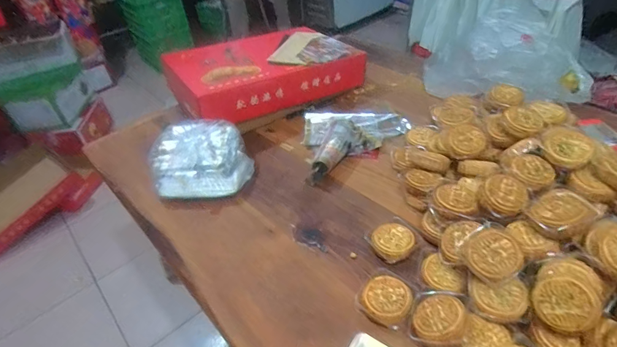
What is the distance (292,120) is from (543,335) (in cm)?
71.5

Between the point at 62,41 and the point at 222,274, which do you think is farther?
the point at 62,41

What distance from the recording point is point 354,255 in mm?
620

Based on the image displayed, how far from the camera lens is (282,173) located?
0.798 meters

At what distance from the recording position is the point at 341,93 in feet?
3.352

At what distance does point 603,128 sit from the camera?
817mm

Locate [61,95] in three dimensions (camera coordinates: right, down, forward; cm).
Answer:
(-147.6, -46.3, 227.4)

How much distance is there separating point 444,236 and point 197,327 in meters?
0.961

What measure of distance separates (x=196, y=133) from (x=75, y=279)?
109.9cm

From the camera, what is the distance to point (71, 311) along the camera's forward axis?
4.702 ft

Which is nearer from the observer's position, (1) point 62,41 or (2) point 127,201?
(2) point 127,201

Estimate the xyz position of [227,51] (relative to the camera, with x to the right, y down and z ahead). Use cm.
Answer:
(-22.6, -34.2, 106.7)

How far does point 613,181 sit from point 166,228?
2.367 ft

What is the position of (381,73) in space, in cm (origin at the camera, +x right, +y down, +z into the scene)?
(20.9, -28.6, 108.9)

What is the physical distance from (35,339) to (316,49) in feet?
4.692

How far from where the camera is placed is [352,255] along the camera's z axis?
0.620m

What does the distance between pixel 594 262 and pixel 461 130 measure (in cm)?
30.3

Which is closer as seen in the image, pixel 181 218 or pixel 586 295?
pixel 586 295

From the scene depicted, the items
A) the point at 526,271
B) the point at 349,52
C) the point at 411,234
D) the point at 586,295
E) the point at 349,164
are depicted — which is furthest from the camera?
the point at 349,52

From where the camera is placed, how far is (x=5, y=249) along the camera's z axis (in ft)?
5.844

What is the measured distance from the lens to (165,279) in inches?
56.65

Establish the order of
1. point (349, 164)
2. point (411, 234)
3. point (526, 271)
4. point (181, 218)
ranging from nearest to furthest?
point (526, 271) → point (411, 234) → point (181, 218) → point (349, 164)

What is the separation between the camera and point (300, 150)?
33.87 inches
